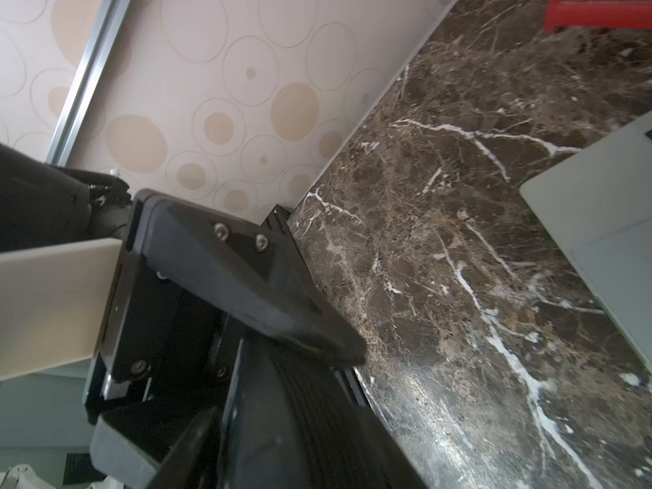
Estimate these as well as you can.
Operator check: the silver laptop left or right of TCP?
Right.

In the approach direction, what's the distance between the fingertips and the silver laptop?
0.189m.

